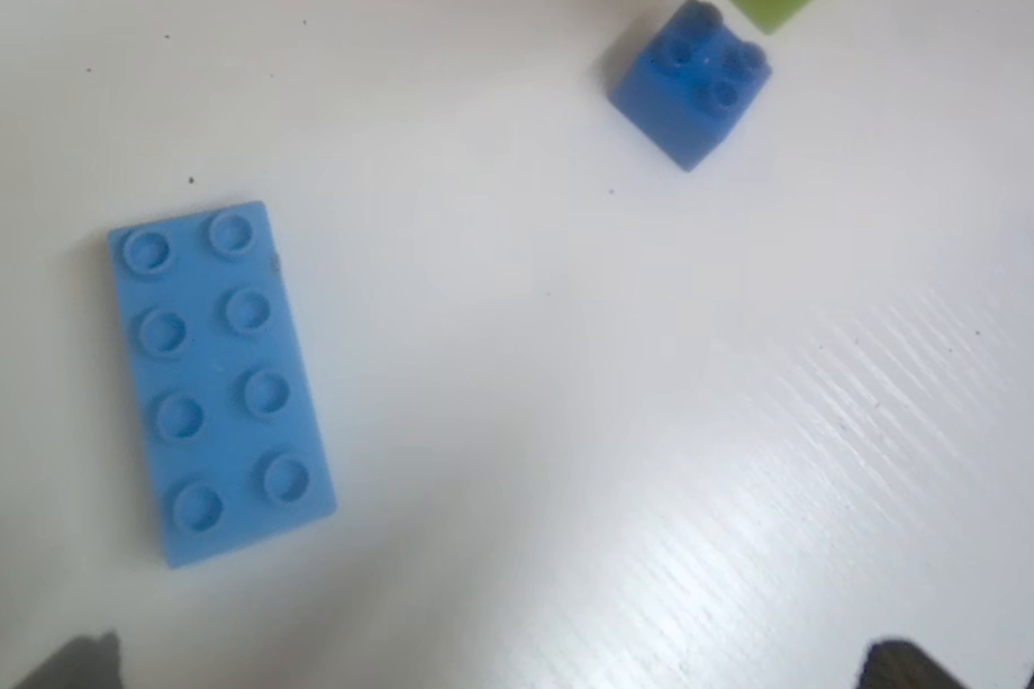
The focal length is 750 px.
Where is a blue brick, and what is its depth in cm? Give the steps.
Pixel: (207, 323)
Opposite edges: (187, 217), (253, 542)
Span in the image = √((253 - 187)² + (542 - 217)²) = 332 px
Real span ≈ 6.2 cm
Distance = focal length · real span / span in the image = 750 · 6.2 / 332 = 14.0 cm
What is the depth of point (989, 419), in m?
0.217
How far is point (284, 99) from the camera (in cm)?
19.1
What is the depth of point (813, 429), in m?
0.201
